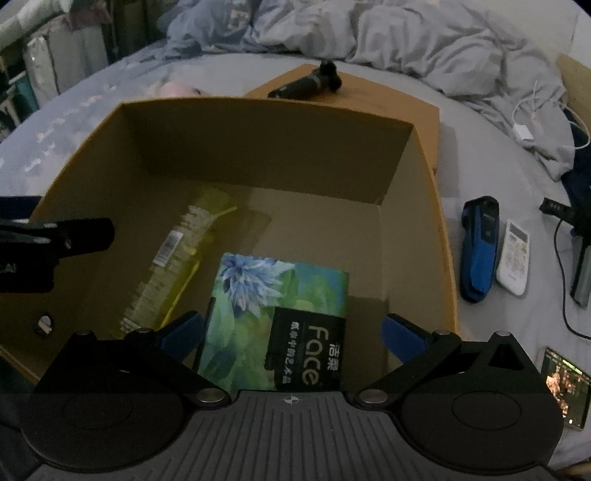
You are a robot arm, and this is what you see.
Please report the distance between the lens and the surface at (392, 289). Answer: 222 mm
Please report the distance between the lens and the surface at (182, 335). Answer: 99 mm
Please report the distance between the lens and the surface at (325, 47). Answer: 627 mm
